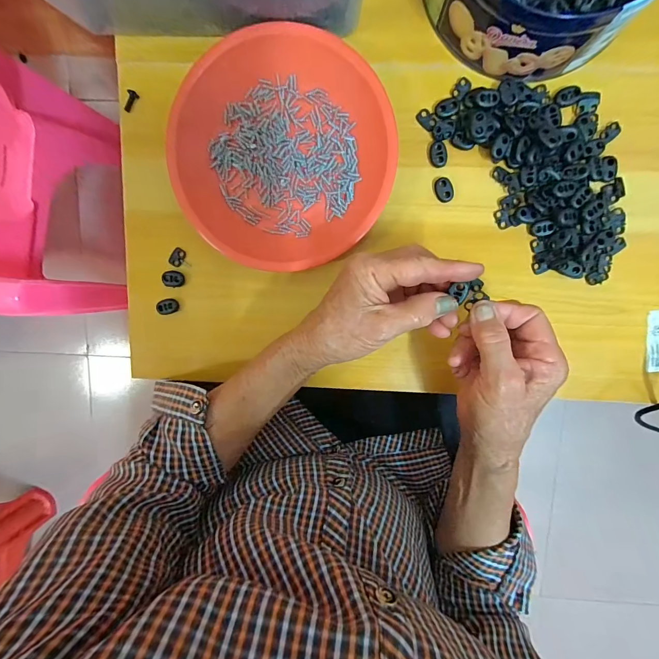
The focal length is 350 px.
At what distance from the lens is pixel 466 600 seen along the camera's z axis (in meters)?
0.314

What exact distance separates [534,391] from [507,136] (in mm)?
217

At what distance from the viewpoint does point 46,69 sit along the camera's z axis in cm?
82.3

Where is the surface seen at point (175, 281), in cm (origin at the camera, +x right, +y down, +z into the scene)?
(-14.9, -4.7, 34.1)

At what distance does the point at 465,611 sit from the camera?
312 mm

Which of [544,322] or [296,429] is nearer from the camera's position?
[544,322]

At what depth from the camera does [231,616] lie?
17.1cm

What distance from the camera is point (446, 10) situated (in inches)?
11.01

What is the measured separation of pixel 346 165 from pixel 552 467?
0.908 metres

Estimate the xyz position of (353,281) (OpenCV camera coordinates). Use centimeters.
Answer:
(1.7, -3.4, 24.6)

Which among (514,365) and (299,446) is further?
(299,446)

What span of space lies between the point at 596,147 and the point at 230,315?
0.367 metres

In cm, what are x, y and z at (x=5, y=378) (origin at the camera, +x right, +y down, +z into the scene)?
(-107.9, 16.3, 118.0)

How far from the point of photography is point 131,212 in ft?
1.104

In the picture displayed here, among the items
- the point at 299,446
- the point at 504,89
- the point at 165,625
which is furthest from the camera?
the point at 299,446

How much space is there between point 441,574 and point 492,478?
5.39 inches

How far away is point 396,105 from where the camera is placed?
0.317 metres

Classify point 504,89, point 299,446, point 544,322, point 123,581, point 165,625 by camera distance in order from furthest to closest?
point 299,446
point 504,89
point 544,322
point 123,581
point 165,625

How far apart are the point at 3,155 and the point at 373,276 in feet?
2.154

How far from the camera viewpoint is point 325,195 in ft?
1.064

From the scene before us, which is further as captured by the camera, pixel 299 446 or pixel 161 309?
pixel 299 446

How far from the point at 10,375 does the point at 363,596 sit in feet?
4.855

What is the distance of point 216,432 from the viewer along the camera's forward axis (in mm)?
297
